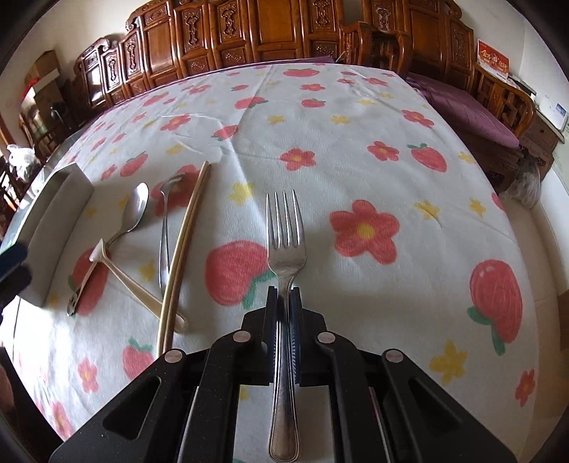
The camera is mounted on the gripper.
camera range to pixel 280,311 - 4.4in
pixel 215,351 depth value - 2.7in
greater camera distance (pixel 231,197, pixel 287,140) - pixel 287,140
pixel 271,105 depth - 11.0in
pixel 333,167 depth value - 7.7in
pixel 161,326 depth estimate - 4.9in
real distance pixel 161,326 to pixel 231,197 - 4.7in
